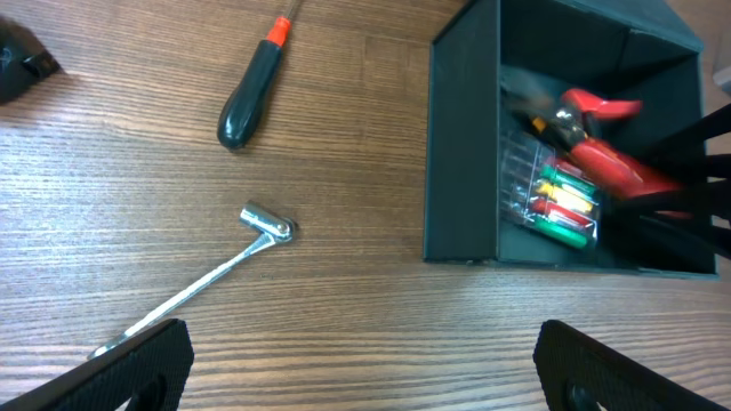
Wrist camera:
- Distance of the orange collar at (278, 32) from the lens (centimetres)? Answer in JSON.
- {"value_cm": 24.7}
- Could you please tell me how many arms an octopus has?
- An octopus has eight arms.
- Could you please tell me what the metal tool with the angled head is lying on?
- A wooden surface
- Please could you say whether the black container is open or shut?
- It is open.
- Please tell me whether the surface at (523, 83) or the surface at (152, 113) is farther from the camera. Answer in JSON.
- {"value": "surface at (523, 83)"}
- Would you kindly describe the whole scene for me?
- A wooden surface is seen from above, with a black container on the right and hand tools lying to its left. The container holds a red-handled tool and a clear case of colourful pieces. Dark gripper parts show at the edges of the photo.
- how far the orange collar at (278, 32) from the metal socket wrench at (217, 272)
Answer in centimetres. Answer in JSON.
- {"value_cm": 16.1}
